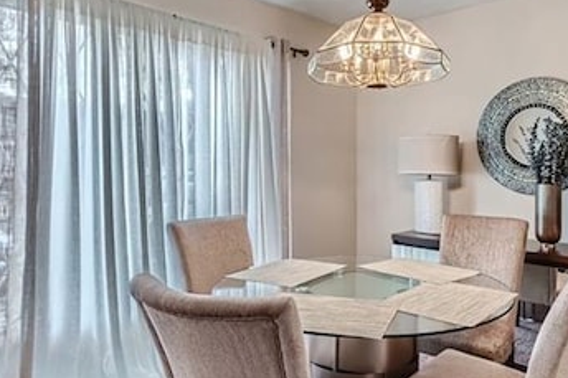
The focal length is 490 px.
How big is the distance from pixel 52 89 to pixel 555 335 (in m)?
2.42

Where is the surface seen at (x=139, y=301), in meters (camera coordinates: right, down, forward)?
(-0.36, 0.28, 1.29)

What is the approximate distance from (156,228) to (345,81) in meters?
1.46

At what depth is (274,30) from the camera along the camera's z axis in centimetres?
364

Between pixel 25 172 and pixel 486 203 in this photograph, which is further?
pixel 486 203

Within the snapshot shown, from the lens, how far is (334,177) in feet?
13.6

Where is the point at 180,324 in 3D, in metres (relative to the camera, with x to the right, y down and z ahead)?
(-0.24, 0.33, 1.23)

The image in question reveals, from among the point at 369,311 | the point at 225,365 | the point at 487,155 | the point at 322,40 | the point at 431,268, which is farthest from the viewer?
the point at 322,40

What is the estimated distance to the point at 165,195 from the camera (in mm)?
2978

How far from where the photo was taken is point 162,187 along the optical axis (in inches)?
116

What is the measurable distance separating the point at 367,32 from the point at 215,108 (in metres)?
1.56

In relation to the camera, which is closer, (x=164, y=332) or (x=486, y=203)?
(x=164, y=332)

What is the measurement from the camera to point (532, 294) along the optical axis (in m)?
2.75

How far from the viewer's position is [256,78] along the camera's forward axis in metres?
3.42

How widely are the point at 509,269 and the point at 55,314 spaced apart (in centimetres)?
228

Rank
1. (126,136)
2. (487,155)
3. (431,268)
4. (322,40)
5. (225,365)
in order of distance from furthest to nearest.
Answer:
(322,40), (487,155), (126,136), (431,268), (225,365)

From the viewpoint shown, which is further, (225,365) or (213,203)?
(213,203)

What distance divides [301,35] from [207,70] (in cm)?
102

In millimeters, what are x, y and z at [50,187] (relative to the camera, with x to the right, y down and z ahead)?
(-1117, -11, 2534)

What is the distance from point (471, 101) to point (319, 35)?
1.35 m

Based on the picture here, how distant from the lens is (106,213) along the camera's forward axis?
274 centimetres

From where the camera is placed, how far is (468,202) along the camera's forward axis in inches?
139

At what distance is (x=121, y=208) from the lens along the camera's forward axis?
9.13 feet
